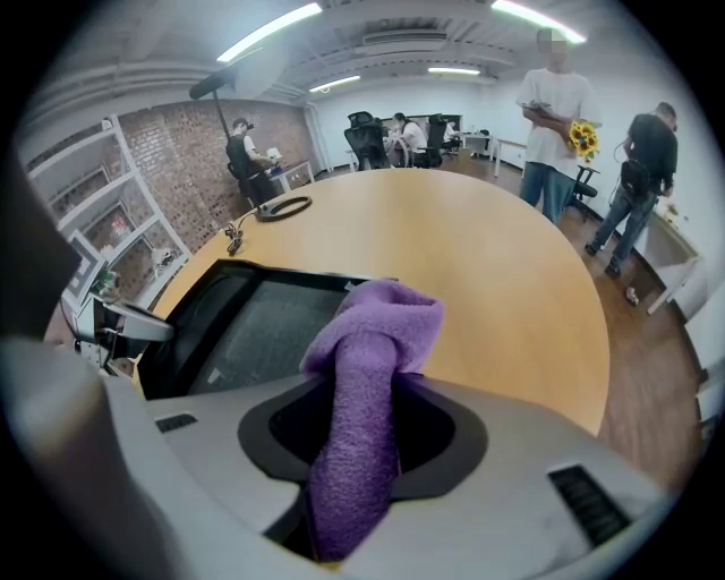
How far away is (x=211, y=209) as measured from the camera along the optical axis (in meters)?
1.67

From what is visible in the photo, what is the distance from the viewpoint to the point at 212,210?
1.69 m

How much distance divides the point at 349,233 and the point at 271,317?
17.7 centimetres

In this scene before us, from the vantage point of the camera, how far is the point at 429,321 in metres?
0.10

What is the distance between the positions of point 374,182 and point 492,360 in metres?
0.50

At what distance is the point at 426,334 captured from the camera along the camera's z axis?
0.330 ft

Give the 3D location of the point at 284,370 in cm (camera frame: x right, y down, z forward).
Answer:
(-7.0, 7.7, 13.6)

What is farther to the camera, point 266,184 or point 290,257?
point 266,184

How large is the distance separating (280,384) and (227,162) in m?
3.17

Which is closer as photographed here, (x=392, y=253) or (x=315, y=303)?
(x=315, y=303)

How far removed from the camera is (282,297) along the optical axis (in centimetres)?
18.9

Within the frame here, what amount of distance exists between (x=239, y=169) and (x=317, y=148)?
348.9cm

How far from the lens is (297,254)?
265mm

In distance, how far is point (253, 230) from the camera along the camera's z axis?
0.40 m

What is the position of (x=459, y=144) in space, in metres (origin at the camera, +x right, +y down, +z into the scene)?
(2.347, -3.456, 3.124)

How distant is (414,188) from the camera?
1.209 feet

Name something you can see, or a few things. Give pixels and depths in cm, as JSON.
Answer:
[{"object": "tray", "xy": [249, 330], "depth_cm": 16.5}, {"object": "cloth", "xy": [368, 373], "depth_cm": 8.5}]

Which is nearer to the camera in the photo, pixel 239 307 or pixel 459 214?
pixel 239 307
